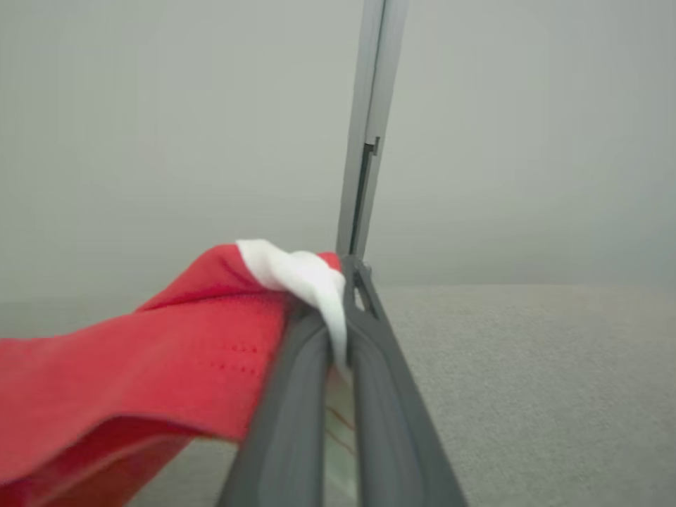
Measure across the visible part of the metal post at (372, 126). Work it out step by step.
True span ≈ 6.3 cm
Edge pixels: (350, 123), (385, 129)
Span in pixels = √((385 − 350)² + (129 − 123)²) = 36 px
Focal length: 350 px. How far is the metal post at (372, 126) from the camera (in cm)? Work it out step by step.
Distance from the camera = focal length × true span / span in pixels = 350 × 6.3 / 36 = 61.2 cm
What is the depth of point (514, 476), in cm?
22.4
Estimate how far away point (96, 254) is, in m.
0.62
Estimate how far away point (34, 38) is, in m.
0.47
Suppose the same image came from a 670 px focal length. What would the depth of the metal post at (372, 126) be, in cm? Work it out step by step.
Distance from the camera = focal length × true span / span in pixels = 670 × 6.3 / 36 = 117.2 cm
